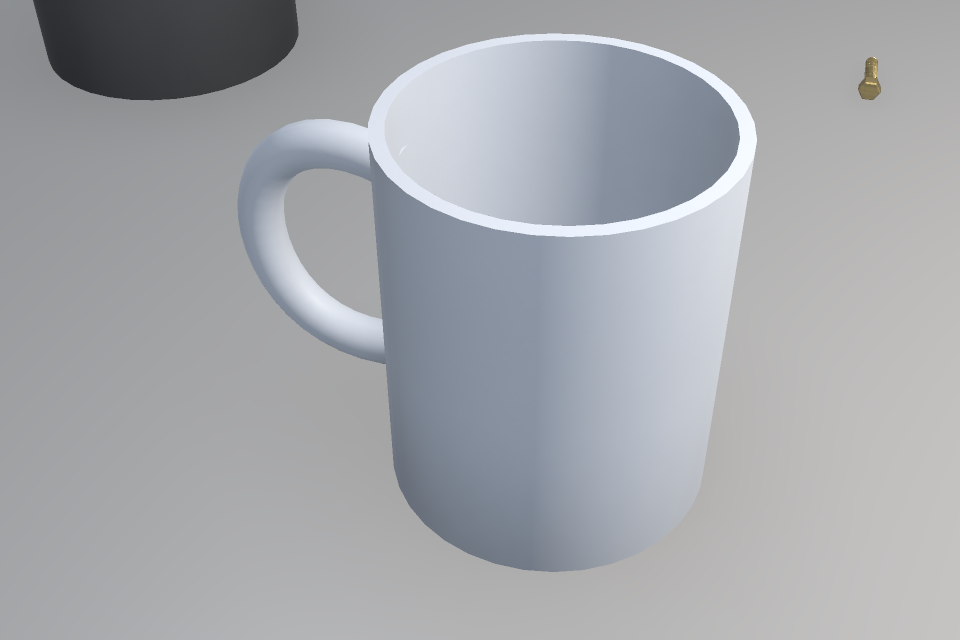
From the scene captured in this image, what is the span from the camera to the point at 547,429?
0.223 metres

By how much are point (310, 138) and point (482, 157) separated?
0.040m

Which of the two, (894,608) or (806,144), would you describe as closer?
(894,608)

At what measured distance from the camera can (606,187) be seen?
10.48 inches

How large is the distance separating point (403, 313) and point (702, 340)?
0.056m

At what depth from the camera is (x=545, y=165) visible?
0.872 feet

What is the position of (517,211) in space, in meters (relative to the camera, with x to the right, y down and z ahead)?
(0.008, -0.024, 0.273)

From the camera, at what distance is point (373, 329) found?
0.271 m

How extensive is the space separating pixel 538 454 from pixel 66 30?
24.9 cm

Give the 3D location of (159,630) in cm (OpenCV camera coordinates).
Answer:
(-6.4, 6.2, 23.9)

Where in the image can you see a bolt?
(870, 80)

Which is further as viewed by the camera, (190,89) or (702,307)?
(190,89)

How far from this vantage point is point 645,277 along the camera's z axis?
0.666 ft

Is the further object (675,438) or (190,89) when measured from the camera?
(190,89)

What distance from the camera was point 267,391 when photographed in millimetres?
292

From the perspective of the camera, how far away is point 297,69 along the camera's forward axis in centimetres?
41.5

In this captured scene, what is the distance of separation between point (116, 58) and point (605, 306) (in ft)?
0.807

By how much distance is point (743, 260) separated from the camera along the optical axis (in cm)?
33.0
